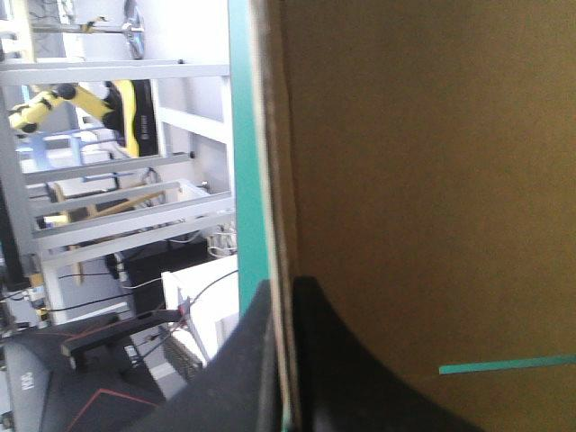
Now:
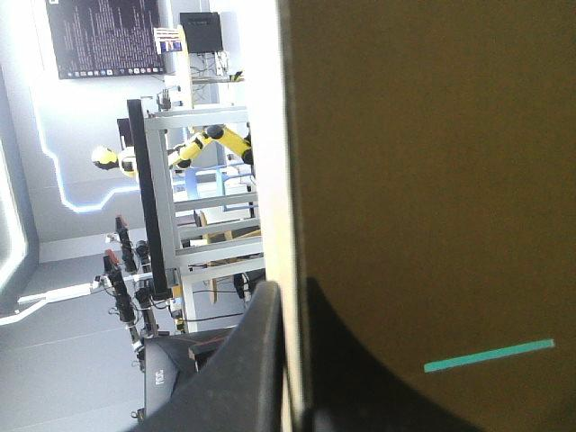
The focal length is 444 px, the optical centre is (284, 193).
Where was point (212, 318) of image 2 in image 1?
[83, 304]
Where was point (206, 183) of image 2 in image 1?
[58, 149]
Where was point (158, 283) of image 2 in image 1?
[13, 273]
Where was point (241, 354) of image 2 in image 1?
on the gripper
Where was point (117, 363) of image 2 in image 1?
out of view
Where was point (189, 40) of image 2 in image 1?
out of view
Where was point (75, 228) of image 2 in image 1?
out of view
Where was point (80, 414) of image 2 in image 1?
out of view
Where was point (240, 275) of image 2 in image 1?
[113, 255]
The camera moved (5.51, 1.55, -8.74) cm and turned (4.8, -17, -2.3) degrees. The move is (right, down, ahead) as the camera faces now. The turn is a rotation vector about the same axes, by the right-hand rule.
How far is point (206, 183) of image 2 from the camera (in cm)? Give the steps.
Same point in image 1: (58, 149)
Lens distortion: small
With the camera's turn undone = (58, 149) rotated by (-4.8, 17, 2.3) degrees = (208, 183)
Parallax in x = 208 − 206 = 2 px, too small to triangulate
Depth ≈ 530.5 cm
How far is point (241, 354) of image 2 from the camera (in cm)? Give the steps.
Same point in image 1: it moves with the camera, so can't triangulate
Depth ≈ 8.1 cm
